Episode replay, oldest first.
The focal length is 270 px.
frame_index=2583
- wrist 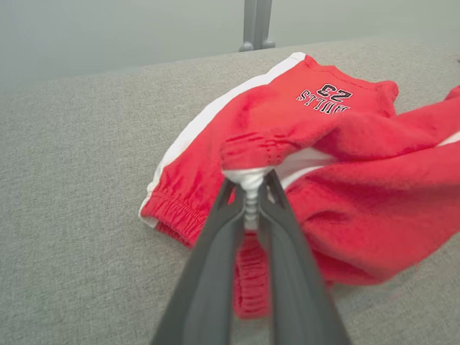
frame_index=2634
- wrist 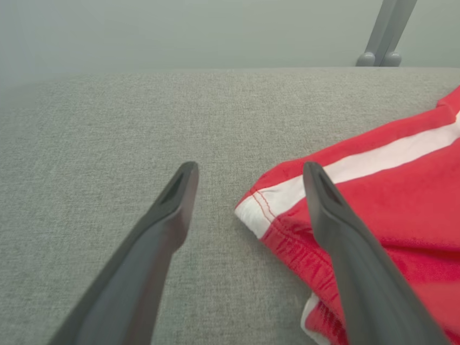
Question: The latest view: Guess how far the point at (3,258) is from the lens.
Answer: Close to 15.9 cm.

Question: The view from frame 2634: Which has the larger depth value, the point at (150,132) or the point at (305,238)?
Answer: The point at (150,132) is deeper.

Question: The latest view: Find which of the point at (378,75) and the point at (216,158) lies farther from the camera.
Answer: The point at (378,75) is further.

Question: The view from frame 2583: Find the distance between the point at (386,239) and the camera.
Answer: It's about 12.7 cm away.

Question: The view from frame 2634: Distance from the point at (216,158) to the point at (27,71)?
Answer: It's about 61.4 cm.

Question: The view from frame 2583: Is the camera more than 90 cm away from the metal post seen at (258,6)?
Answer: No.

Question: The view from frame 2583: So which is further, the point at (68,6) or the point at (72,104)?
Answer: The point at (68,6), I'd say.

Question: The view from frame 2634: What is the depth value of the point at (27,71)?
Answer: 57.3 cm or so.

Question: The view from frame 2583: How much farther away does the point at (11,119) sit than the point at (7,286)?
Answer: Roughly 10.8 cm.

